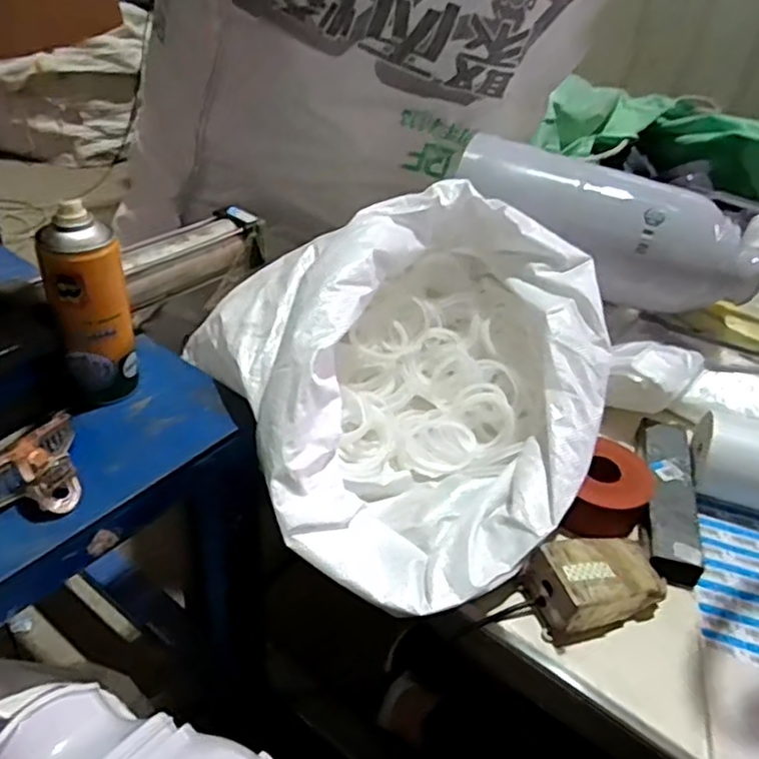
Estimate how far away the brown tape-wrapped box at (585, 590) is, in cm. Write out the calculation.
Edges: (523, 587), (666, 587)
Actual size ~ 12.3 cm
Size in pixels = 666 - 523 = 143 px
Focal length ~ 670 px
Distance = focal length * actual size / size in pixels = 670 * 12.3 / 143 = 57.6 cm
